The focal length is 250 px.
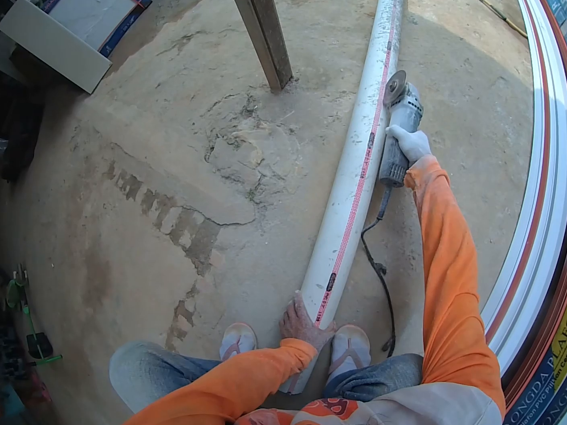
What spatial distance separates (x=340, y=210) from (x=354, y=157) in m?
0.118

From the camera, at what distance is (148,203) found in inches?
27.72

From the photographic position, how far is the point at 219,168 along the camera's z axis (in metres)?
0.639

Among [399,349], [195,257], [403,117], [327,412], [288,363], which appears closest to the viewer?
[327,412]

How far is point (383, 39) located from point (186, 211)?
739mm

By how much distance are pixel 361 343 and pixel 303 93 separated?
2.207 ft

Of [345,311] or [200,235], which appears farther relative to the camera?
[200,235]

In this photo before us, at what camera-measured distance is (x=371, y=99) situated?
0.496 metres

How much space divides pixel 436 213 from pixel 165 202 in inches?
27.37

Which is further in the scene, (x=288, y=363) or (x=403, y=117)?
(x=403, y=117)

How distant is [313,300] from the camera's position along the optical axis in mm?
477

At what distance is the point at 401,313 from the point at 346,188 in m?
0.329

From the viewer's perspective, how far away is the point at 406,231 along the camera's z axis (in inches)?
21.45

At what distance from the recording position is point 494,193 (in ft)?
1.612

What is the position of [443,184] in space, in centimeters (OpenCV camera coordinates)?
(26.4, -4.7, 34.6)

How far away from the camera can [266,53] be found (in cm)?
48.3

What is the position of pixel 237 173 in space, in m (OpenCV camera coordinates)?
(-0.119, -0.101, 0.620)

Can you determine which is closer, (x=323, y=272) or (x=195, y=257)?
(x=323, y=272)

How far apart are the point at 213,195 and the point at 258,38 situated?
16.22 inches

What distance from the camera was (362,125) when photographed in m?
0.495

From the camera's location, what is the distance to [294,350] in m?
0.412

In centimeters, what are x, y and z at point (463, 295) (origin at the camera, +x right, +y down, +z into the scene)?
(23.1, 10.7, 24.2)

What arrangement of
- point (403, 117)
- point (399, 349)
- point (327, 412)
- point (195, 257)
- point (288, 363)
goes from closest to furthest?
point (327, 412) < point (288, 363) < point (403, 117) < point (399, 349) < point (195, 257)
